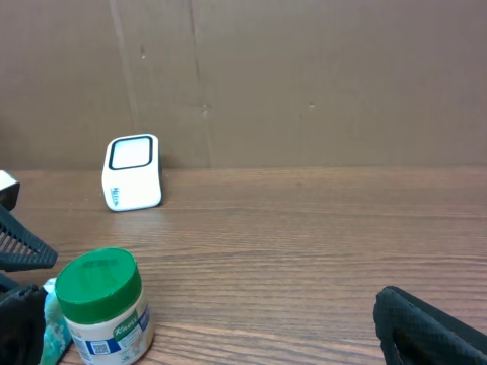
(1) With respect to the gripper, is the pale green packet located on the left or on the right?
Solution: left
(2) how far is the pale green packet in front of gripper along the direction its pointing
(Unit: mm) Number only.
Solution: 131
